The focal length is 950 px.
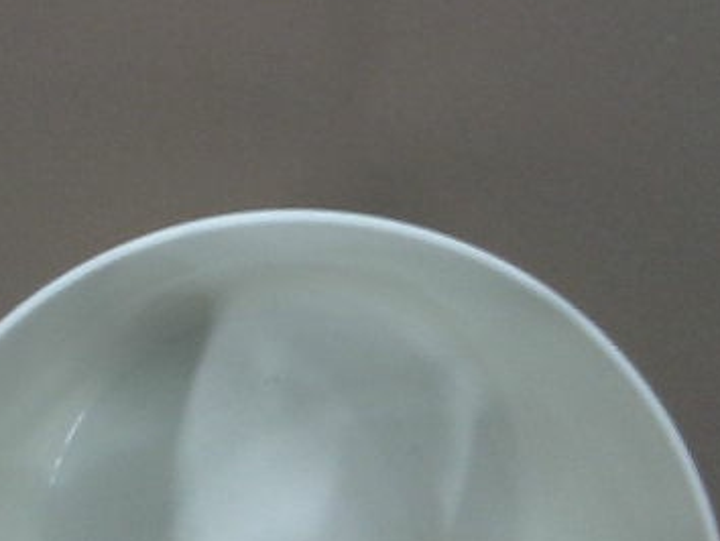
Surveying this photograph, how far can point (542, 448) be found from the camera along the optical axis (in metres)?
0.173

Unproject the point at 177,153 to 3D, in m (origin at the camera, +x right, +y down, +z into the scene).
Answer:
(-0.033, -0.022, 0.171)

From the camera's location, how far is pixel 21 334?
0.500 ft

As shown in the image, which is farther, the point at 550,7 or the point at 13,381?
the point at 550,7

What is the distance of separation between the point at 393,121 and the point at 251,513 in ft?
0.250

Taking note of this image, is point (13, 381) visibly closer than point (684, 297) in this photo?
Yes

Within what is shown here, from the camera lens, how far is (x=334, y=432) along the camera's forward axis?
0.175 meters

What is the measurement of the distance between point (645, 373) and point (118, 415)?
0.097m

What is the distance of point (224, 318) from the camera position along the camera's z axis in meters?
0.171

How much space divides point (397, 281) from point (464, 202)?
0.067 feet

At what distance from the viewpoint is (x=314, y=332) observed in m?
0.174

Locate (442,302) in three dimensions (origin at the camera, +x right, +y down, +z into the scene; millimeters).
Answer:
(15, 6, 172)

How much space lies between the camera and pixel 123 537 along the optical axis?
0.171 m

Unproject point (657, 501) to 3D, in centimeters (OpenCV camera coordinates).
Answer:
(4.7, 3.7, 16.0)

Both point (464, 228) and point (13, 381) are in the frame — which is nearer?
point (13, 381)

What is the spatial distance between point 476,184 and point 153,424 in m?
0.074

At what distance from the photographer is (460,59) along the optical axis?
0.177 m

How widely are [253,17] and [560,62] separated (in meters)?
0.058

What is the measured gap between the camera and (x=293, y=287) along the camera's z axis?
172mm

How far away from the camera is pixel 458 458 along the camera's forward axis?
0.177 meters
